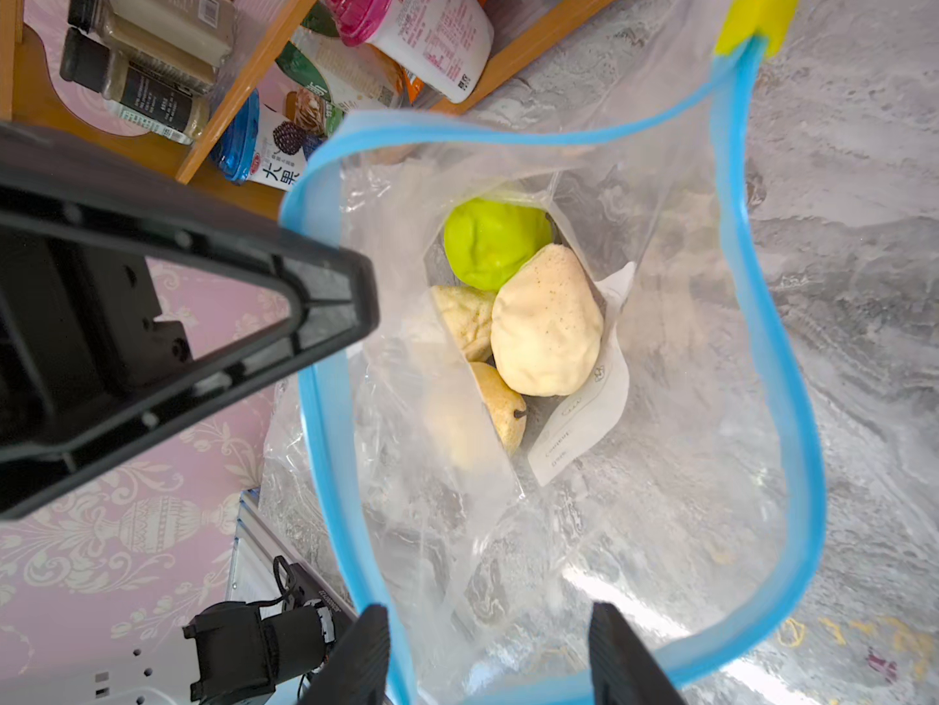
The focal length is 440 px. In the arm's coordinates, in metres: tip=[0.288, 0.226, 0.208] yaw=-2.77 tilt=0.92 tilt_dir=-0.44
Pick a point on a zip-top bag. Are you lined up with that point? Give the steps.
Zip-top bag: at (669, 472)
Where the gripper would land, going straight down: (728, 526)
Offset right in the picture ~ -0.029 m
Offset up in the picture ~ 0.026 m
Picture right, in the arm's axes = (cos(yaw), sin(yaw)) = (cos(-2.77), sin(-2.77)) = (-0.932, -0.363)
Picture up, in the arm's axes = (-sin(yaw), cos(yaw)) = (0.363, -0.932)
Move = offset right * picture right + offset up * picture up = -0.029 * (-0.932, -0.363) + 0.026 * (0.363, -0.932) = (0.036, -0.014) m
Target = tip + move = (0.288, 0.226) + (0.036, -0.014) = (0.324, 0.212) m
Length of the move = sqrt(0.036**2 + (-0.014)**2) = 0.039 m
Lined up (within 0.02 m)? 0.039 >= 0.02, so no
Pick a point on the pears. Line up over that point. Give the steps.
Pears: at (546, 323)
Where the gripper would land, going straight down: (728, 526)
Offset right in the picture ~ -0.072 m
Offset up in the picture ~ 0.107 m
Picture right, in the arm's axes = (cos(yaw), sin(yaw)) = (cos(-2.77), sin(-2.77)) = (-0.932, -0.363)
Picture up, in the arm's axes = (-sin(yaw), cos(yaw)) = (0.363, -0.932)
Move = offset right * picture right + offset up * picture up = -0.072 * (-0.932, -0.363) + 0.107 * (0.363, -0.932) = (0.106, -0.074) m
Target = tip + move = (0.288, 0.226) + (0.106, -0.074) = (0.394, 0.152) m
Length of the move = sqrt(0.106**2 + (-0.074)**2) = 0.129 m
Lined up to begin with (within 0.02 m)? 0.129 >= 0.02, so no
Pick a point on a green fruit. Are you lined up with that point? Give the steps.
Green fruit: at (491, 242)
Where the gripper would land, going straight down: (728, 526)
Offset right in the picture ~ -0.111 m
Offset up in the picture ~ 0.164 m
Picture right, in the arm's axes = (cos(yaw), sin(yaw)) = (cos(-2.77), sin(-2.77)) = (-0.932, -0.363)
Picture up, in the arm's axes = (-sin(yaw), cos(yaw)) = (0.363, -0.932)
Move = offset right * picture right + offset up * picture up = -0.111 * (-0.932, -0.363) + 0.164 * (0.363, -0.932) = (0.163, -0.113) m
Target = tip + move = (0.288, 0.226) + (0.163, -0.113) = (0.451, 0.113) m
Length of the move = sqrt(0.163**2 + (-0.113)**2) = 0.198 m
Lined up (within 0.02 m)? 0.198 >= 0.02, so no
